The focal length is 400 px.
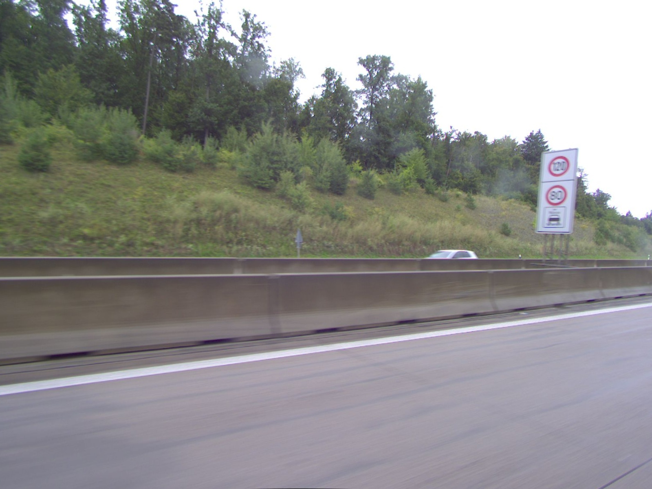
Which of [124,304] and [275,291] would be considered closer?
[124,304]

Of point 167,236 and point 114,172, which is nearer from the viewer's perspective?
point 167,236

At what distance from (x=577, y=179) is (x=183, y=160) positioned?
3383cm

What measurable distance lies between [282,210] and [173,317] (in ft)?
99.9

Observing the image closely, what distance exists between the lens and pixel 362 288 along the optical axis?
25.9 ft

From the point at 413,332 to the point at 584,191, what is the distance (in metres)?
10.7

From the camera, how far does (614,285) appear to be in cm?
1404

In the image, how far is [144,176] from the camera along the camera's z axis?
113ft

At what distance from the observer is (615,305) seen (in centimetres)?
1180

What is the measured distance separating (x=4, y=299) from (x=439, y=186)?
60.1m

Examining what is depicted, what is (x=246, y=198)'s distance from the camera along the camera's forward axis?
34.7 meters

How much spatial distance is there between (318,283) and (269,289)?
988mm

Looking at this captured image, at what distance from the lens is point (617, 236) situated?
551 inches

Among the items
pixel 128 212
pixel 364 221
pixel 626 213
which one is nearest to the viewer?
pixel 626 213

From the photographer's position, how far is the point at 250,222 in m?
32.3

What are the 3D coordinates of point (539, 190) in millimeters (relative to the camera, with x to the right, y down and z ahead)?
(7887, -1927, 15351)

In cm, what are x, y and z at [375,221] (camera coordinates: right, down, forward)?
(491, -224, 4097)

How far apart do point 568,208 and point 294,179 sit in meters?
31.8

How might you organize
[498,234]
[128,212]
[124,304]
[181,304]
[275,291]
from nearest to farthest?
[124,304] < [181,304] < [275,291] < [498,234] < [128,212]

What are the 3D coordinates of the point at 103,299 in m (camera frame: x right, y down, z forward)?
(-3.11, 0.74, 5.42)

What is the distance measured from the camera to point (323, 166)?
4535 centimetres

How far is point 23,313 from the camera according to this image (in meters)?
4.92

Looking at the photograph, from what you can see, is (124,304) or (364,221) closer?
(124,304)
